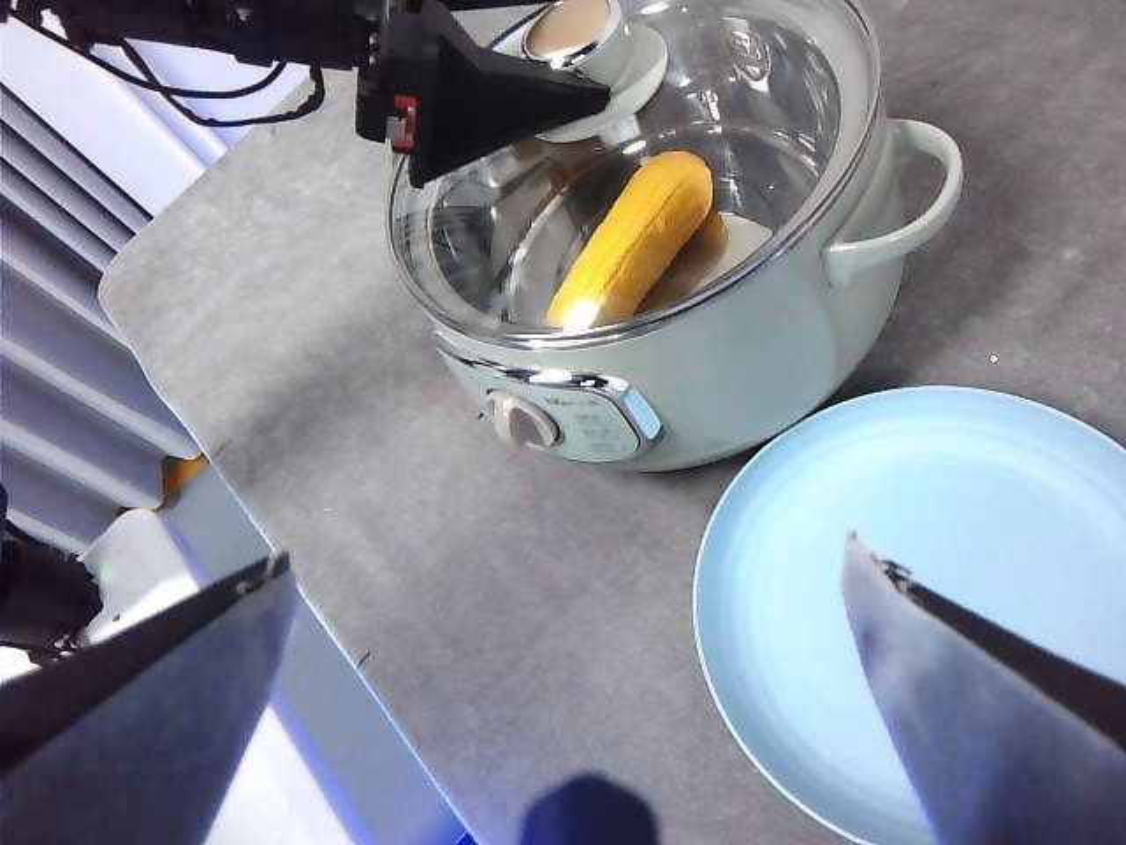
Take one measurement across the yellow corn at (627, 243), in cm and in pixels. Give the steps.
Actual size ≈ 4.3 cm
Endpoints: (602, 223), (664, 273)
Apparent size = sqrt((664 - 602)^2 + (273 - 223)^2) = 80 px
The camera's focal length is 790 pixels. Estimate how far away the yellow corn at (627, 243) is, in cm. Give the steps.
Depth = focal length * actual size / apparent size = 790 * 4.3 / 80 = 42.5 cm
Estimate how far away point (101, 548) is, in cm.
57.6
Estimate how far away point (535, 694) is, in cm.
39.5
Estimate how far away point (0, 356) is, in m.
1.354
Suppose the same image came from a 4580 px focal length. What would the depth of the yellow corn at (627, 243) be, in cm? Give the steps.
Depth = focal length * actual size / apparent size = 4580 * 4.3 / 80 = 246.2 cm
